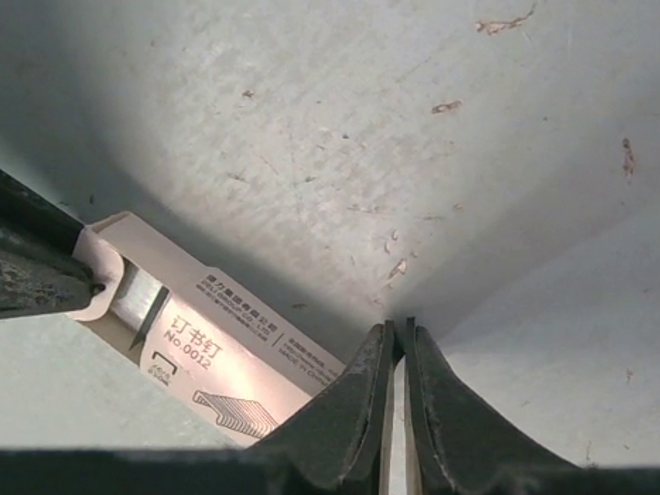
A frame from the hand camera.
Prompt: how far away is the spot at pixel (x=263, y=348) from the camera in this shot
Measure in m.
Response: 0.15m

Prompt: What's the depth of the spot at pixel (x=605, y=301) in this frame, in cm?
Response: 13cm

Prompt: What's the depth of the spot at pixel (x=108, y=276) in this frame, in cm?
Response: 15cm

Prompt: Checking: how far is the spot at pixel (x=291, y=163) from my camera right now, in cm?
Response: 14cm

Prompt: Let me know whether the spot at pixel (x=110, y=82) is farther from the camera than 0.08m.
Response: yes

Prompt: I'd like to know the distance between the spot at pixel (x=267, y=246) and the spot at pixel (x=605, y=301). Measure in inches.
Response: 3in

